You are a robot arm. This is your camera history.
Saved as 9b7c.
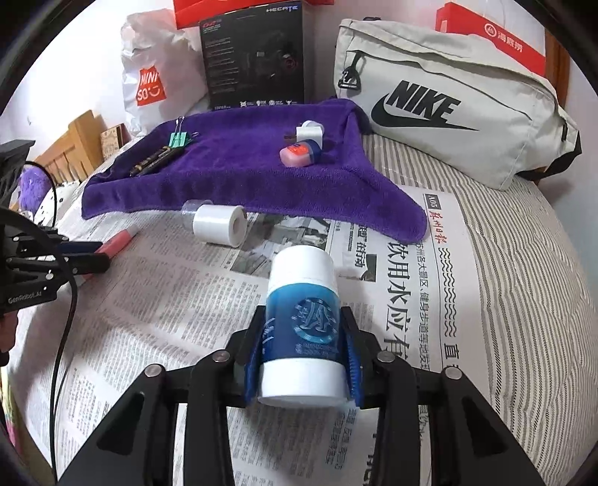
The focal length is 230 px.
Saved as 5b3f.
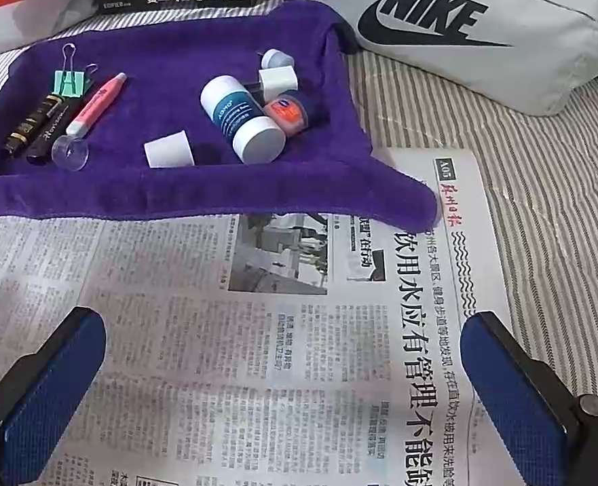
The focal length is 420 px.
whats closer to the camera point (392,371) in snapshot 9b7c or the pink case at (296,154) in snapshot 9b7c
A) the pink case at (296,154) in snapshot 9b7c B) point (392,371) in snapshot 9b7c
B
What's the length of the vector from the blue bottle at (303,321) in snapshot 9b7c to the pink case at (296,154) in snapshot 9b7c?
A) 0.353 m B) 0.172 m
B
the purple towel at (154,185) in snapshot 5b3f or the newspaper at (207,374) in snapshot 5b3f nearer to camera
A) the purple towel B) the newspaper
B
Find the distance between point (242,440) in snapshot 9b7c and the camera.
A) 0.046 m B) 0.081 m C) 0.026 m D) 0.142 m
B
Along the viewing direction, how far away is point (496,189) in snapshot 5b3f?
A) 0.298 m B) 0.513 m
A
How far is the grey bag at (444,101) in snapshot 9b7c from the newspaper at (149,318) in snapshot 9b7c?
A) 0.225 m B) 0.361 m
B
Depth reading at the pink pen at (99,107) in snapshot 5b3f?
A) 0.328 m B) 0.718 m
A
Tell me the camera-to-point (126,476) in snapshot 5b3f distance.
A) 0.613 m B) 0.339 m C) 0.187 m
C
